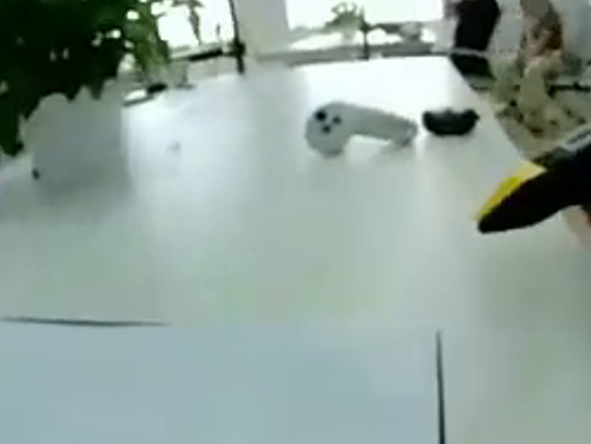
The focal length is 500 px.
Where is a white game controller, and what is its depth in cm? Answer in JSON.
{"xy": [336, 121], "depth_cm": 55.7}
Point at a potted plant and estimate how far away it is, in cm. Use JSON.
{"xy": [53, 36], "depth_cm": 48.1}
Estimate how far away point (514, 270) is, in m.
0.291
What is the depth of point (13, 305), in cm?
32.6
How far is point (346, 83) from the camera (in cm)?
113.4
